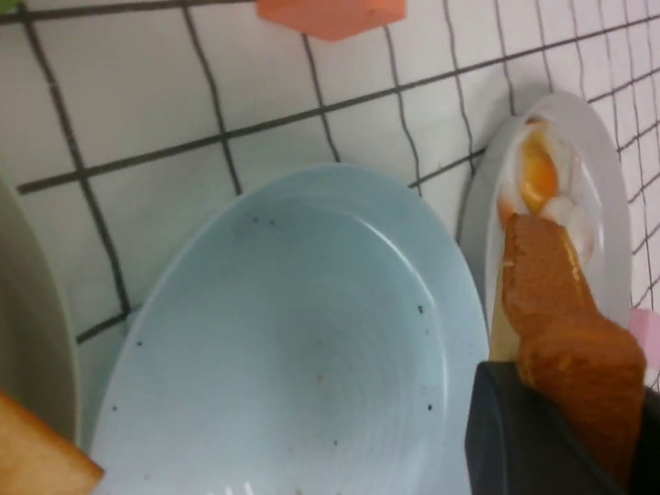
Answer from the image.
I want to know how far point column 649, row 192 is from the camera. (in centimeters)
About 50.0 cm.
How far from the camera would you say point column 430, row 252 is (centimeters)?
Looks like 25.4 cm.
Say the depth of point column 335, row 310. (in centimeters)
22.6 cm, roughly.
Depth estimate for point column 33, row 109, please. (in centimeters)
That's 14.8 cm.
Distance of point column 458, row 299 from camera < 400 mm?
yes
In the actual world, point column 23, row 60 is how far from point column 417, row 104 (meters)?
approx 0.166 m
